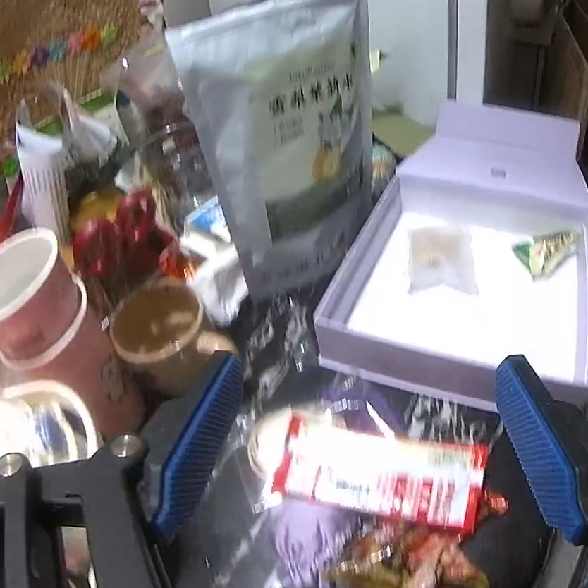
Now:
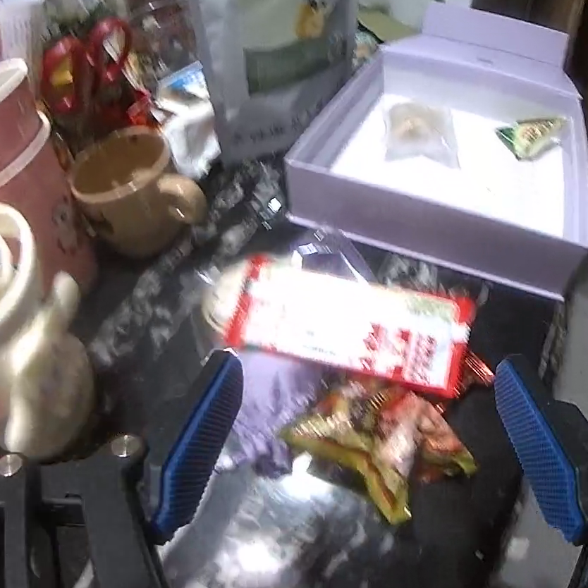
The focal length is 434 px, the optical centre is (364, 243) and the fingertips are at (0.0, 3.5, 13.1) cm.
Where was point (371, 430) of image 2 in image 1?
[400, 567]
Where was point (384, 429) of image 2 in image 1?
[411, 566]
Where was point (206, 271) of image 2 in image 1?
[246, 415]
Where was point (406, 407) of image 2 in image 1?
[429, 548]
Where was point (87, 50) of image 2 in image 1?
[113, 219]
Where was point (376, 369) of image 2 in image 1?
[402, 513]
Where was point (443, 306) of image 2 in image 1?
[461, 454]
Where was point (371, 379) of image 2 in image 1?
[398, 522]
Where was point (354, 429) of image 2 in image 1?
[385, 567]
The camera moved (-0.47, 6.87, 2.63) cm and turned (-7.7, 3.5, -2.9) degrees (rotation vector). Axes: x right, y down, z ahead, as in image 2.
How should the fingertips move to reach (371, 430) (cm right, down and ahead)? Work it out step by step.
In image 1: (400, 567)
Lens distortion: too large to triangulate
Depth by eye ~ 19.3 cm
Right of the camera ~ 0.3 cm
Down from the camera ~ 8.9 cm
Offset = (right, down, depth) - fingertips = (0.3, 8.9, 19.3) - (0.0, 3.5, 13.1) = (0.3, 5.4, 6.2) cm
Between the fingers? no
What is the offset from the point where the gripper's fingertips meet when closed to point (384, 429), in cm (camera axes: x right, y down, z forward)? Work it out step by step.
In image 1: (411, 566)
Lens distortion: too large to triangulate
Depth by eye ~ 19.2 cm
Right of the camera ~ 0.9 cm
Down from the camera ~ 8.8 cm
Offset = (right, down, depth) - fingertips = (0.9, 8.8, 19.2) - (0.0, 3.5, 13.1) = (0.9, 5.3, 6.1) cm
Between the fingers? no
